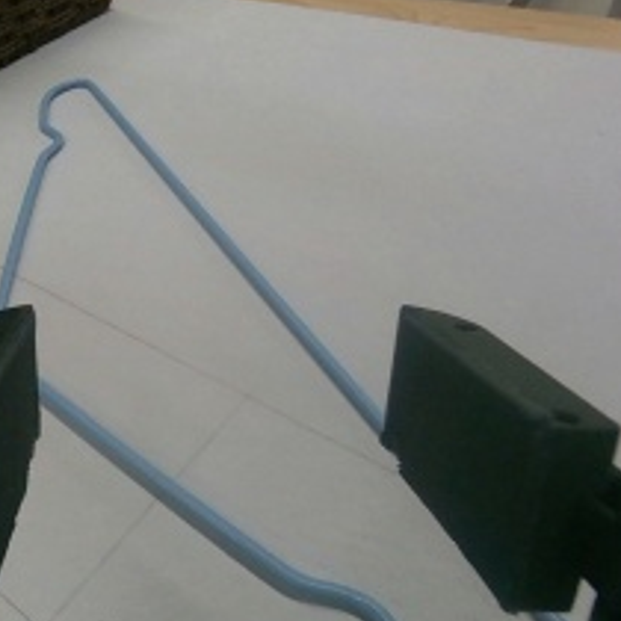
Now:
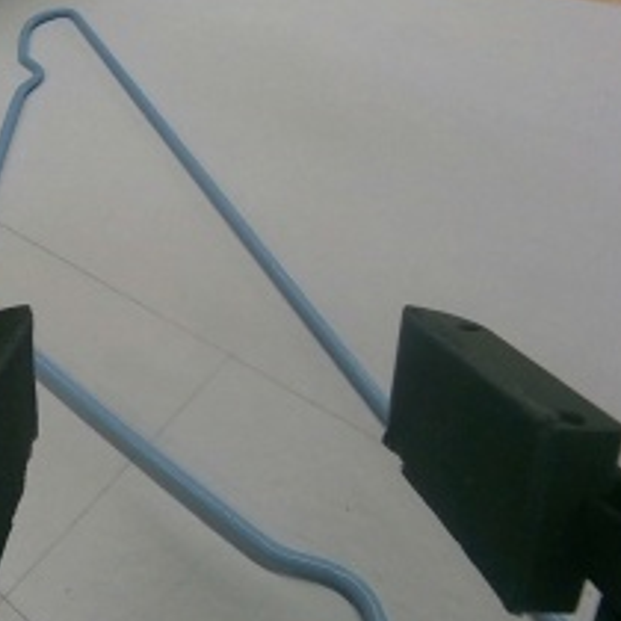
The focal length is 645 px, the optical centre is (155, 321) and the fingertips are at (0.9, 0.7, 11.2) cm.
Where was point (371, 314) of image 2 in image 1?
[376, 348]
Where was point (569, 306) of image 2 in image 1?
[571, 335]
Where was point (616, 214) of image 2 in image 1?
[614, 247]
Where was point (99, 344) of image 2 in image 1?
[121, 388]
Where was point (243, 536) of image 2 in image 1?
[265, 566]
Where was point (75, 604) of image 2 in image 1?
out of view
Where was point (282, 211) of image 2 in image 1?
[290, 256]
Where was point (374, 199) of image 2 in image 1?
[377, 241]
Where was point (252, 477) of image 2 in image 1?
[272, 510]
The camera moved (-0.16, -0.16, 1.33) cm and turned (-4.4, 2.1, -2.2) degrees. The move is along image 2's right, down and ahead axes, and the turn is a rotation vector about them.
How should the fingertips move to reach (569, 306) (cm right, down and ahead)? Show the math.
In image 1: (571, 335)
Lens distortion: small
Corrected for the turn = (571, 335) rotated by (4.4, -2.1, 2.2) degrees = (539, 301)
Parallax in x = 539 − 569 = -30 px
Pixels from centre = 539 − 155 = 384 px
Depth = (focal length × move right − pixels from centre × move ahead) ÷ parallax = (645 × (-0.16) − 384 × 1.33) ÷ (-30) = (-103.2 − 510.72) ÷ (-30) = -613.92 ÷ (-30) = 20.5 cm
Right of the camera = (x − centre x) × depth ÷ focal length = (569 − 155) × 20.5 ÷ 645 = 13.2 cm
Down from the camera = (y − centre y) × depth ÷ focal length = (306 − 321) × 20.5 ÷ 645 = -0.5 cm
From the fingertips = (right, down, depth) − fingertips = (13.2, -0.5, 20.5) − (0.9, 0.7, 11.2) = (12.3, -1.2, 9.3) cm
Between the fingers? no
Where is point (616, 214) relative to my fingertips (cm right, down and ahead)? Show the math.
In image 1: (614, 247)
Lens distortion: small
Corrected for the turn = (614, 247) rotated by (4.4, -2.1, 2.2) degrees = (587, 216)
Parallax in x = 587 − 616 = -29 px
Pixels from centre = 587 − 155 = 432 px
Depth = (focal length × move right − pixels from centre × move ahead) ÷ parallax = (645 × (-0.16) − 432 × 1.33) ÷ (-29) = (-103.2 − 574.56) ÷ (-29) = -677.76 ÷ (-29) = 23.4 cm
Right of the camera ≈ 16.9 cm
Down from the camera ≈ -3.9 cm
From the fingertips = (right, down, depth) − fingertips = (16.9, -3.9, 23.4) − (0.9, 0.7, 11.2) = (16.0, -4.6, 12.2) cm
Between the fingers? no
